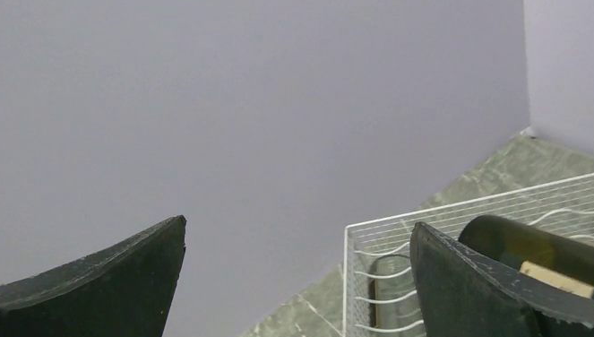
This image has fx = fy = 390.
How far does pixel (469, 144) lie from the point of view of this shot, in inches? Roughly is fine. 30 in.
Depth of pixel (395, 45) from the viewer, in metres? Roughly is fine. 0.60 m.
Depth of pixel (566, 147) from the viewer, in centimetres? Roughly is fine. 75 cm.
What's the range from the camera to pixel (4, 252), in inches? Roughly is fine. 19 in.
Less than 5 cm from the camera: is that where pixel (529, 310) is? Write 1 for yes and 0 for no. 0
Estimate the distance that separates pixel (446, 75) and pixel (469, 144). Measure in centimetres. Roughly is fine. 16 cm.
